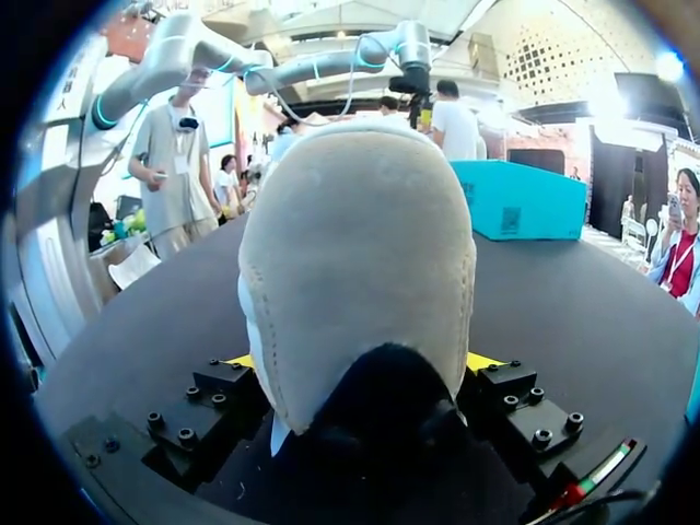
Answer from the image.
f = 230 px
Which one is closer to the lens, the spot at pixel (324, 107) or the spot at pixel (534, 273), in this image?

The spot at pixel (534, 273).

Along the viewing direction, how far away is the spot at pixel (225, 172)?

Approximately 8.9 feet.

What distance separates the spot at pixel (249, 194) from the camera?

Approximately 12.4 feet.

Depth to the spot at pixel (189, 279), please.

Approximately 0.8 feet.

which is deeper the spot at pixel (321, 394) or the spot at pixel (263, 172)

The spot at pixel (263, 172).

